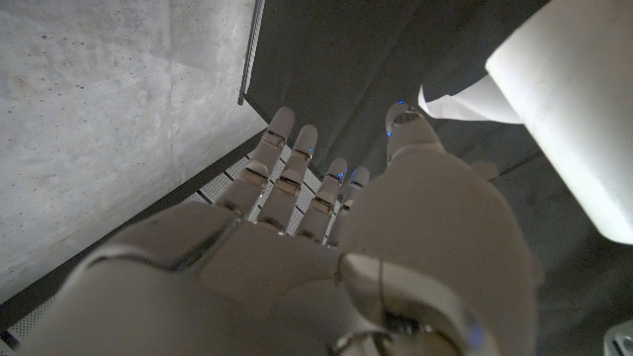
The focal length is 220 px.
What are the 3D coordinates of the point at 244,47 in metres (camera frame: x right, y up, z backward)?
(-0.301, 0.507, -0.874)

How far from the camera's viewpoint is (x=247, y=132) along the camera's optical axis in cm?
148.0

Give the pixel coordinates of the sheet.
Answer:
(450, 105)

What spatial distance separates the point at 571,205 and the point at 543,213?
0.154 ft

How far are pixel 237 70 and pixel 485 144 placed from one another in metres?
0.926

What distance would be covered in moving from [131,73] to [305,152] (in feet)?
2.306

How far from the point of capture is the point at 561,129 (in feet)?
0.334

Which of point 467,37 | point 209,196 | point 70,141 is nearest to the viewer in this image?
point 467,37

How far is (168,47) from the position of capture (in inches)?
24.30

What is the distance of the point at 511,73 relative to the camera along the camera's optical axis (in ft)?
0.358

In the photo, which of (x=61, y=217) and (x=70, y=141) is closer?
(x=70, y=141)

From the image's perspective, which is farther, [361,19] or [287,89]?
[287,89]

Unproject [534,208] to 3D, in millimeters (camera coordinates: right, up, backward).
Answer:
(504, -49, -518)

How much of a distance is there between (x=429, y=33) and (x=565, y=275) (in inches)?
25.40

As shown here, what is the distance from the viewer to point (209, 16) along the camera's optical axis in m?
0.649

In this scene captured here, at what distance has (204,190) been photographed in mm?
1297

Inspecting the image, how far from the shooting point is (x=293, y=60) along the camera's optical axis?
68.8 cm

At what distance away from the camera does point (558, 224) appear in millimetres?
508
